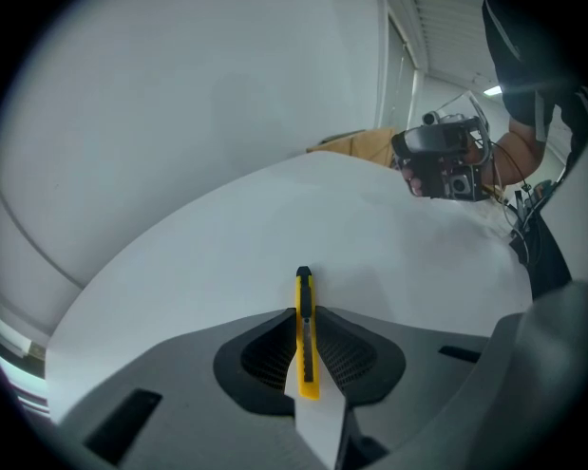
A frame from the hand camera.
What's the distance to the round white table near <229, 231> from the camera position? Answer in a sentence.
The camera is 203mm from the round white table near <229, 231>.

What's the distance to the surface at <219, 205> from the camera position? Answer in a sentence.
The camera is 255mm from the surface at <219, 205>.

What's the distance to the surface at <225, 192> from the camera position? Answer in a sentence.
The camera is 288mm from the surface at <225, 192>.

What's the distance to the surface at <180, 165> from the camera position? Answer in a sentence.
The camera is 307mm from the surface at <180, 165>.

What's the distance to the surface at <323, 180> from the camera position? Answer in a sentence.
The camera is 263mm from the surface at <323, 180>.

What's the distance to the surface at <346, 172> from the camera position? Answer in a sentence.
The camera is 280mm from the surface at <346, 172>.

